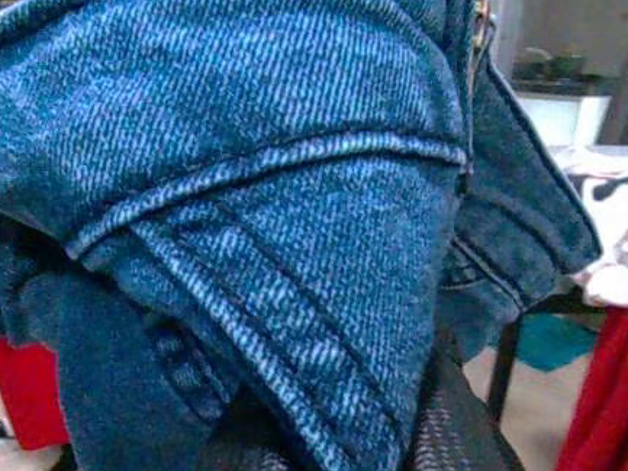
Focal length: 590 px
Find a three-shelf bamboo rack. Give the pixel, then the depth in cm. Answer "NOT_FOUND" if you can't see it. NOT_FOUND
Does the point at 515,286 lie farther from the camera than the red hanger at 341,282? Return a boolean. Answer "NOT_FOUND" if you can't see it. NOT_FOUND
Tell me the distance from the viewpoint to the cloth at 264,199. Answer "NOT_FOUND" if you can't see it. roughly 6.7 cm
